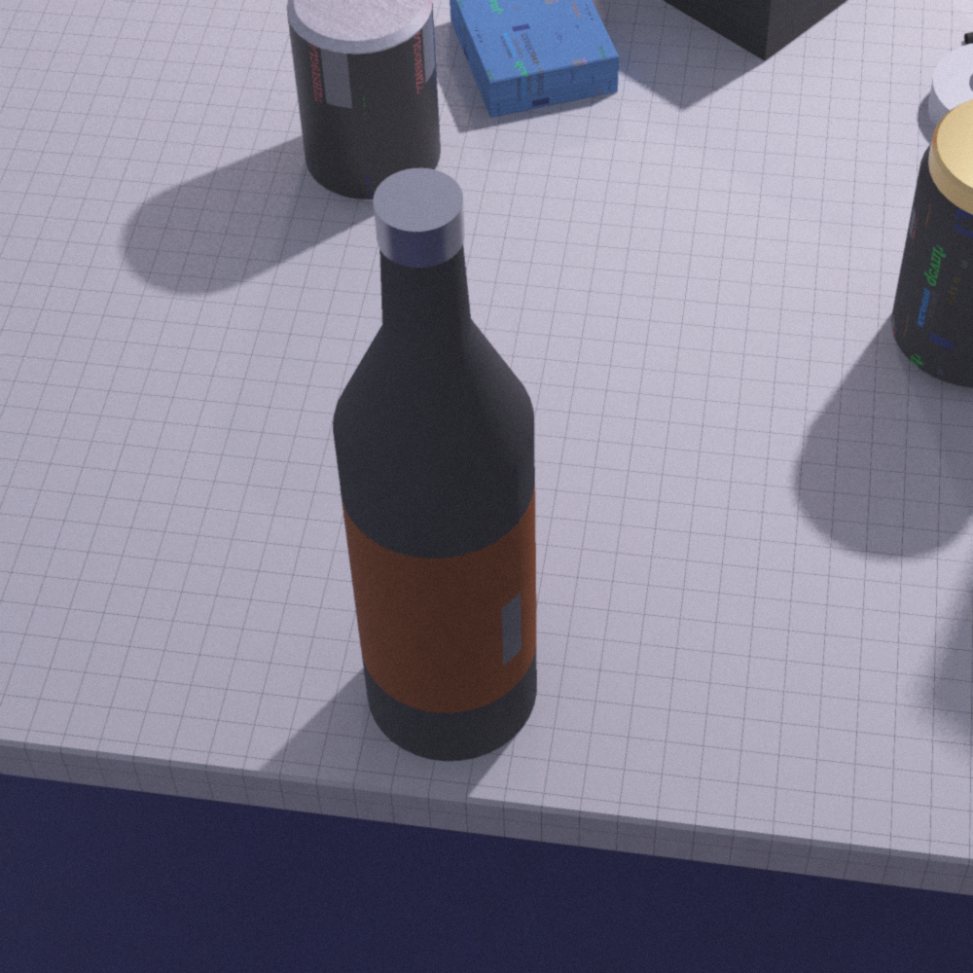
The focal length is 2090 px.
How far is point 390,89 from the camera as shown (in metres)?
1.060

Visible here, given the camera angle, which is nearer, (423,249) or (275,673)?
(423,249)

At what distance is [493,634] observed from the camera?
0.842 meters

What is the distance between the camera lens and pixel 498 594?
2.701 ft

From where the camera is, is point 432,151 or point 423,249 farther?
point 432,151

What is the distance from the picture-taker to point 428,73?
1077 mm

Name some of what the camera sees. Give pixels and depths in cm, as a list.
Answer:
- can [365,90]: 105.7 cm

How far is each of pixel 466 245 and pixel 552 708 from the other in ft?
0.948

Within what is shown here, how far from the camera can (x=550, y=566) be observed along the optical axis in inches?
38.27

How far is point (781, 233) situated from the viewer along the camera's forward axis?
1.101 metres

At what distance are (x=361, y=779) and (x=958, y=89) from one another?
519 mm

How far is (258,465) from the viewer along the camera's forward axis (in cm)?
101.3

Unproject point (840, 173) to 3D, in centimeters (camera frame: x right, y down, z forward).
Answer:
(19.1, -16.9, 112.8)

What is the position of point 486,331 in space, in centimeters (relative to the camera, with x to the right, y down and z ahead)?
(0.0, -7.9, 106.4)

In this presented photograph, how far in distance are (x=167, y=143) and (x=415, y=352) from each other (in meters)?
0.471

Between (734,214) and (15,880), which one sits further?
(15,880)

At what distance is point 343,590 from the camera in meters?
0.967

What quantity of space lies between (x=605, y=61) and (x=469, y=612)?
0.440 meters
